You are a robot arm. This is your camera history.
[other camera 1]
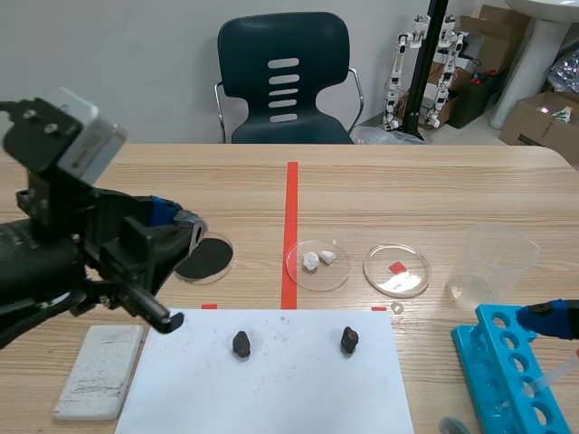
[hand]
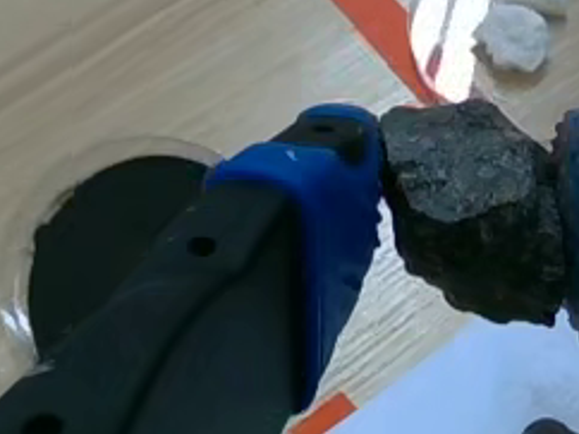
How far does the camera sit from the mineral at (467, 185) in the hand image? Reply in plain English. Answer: That's 14.5 cm.
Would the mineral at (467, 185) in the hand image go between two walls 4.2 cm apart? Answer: yes
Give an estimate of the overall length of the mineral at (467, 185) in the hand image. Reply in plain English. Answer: Estimated 3.6 cm.
